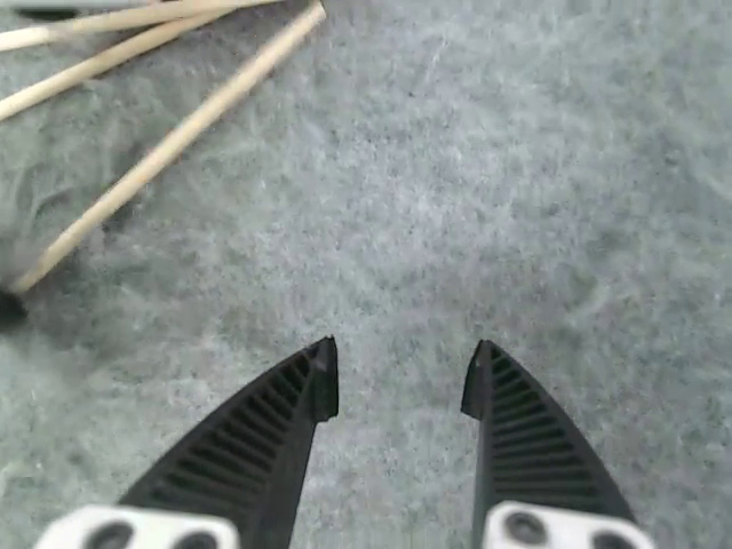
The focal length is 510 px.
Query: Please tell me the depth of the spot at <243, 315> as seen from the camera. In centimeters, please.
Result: It's about 17.4 centimeters away.
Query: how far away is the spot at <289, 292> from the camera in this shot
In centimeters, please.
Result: About 17.4 centimeters.
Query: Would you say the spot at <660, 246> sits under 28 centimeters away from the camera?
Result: yes
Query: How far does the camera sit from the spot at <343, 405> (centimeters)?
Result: About 16.8 centimeters from the camera.
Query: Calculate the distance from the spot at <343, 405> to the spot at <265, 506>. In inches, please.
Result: roughly 3.4 inches
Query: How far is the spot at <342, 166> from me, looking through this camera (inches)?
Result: I'd say 7.0 inches.
